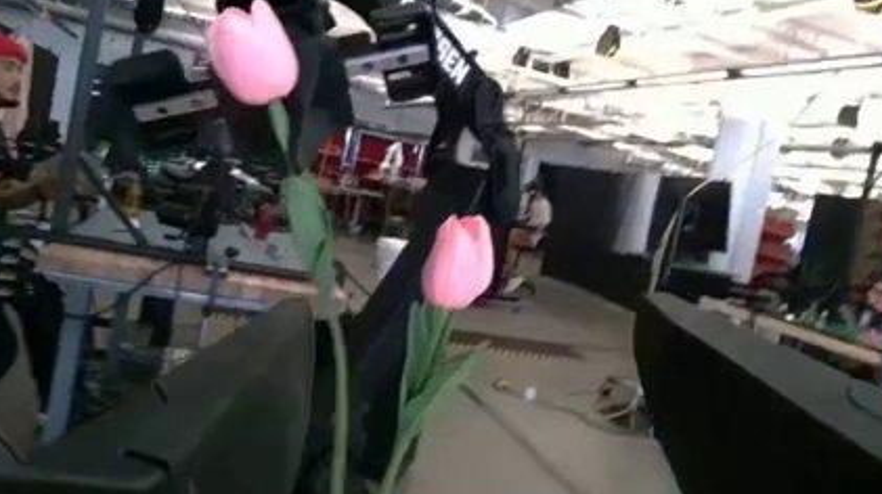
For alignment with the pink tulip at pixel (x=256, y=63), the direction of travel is left.
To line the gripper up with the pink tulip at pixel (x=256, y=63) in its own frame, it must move 0.7 centimeters up.
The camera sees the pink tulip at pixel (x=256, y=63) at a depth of 33.3 centimeters.
